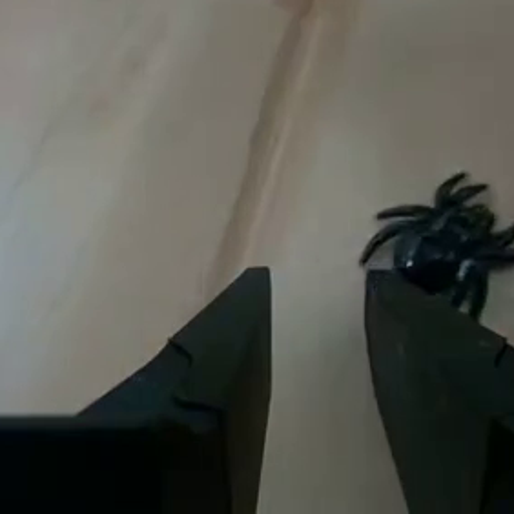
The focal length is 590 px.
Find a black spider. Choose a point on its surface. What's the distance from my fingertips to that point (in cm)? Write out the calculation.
Where the fingertips would meet: at (320, 294), depth: about 11.0 cm
Black spider: at (452, 243), depth: about 11.8 cm
Ahead = object depth - fingertip depth = 11.8 - 11.0 = 0.8 cm
Right of the fingertips: about 2.7 cm
Down from the fingertips: about -0.9 cm
Straight-line distance = sqrt(ahead^2 + right^2 + down^2) = sqrt(0.8^2 + 2.7^2 + (-0.9)^2) = 3.0 cm
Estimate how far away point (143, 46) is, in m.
0.158
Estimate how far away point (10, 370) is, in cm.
12.4
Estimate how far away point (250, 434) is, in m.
0.075
